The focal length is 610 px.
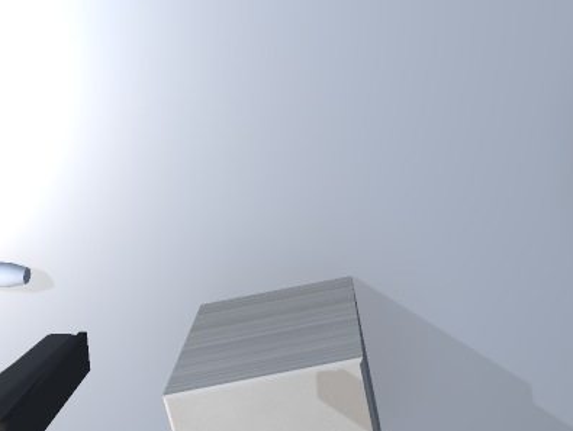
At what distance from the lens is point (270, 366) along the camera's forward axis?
0.20 m

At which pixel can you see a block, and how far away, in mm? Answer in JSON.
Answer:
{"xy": [279, 405], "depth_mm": 194}

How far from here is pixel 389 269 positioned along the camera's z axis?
25.1 centimetres

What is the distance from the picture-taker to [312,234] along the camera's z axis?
0.812 feet

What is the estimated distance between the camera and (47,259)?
25.6 centimetres

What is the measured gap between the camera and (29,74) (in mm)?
234

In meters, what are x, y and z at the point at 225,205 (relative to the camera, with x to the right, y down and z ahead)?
(-0.024, -0.004, 0.246)

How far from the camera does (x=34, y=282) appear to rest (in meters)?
0.26

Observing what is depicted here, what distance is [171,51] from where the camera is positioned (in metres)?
0.23

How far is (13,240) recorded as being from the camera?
25.4cm

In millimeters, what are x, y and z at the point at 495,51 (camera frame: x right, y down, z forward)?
(80, -63, 223)
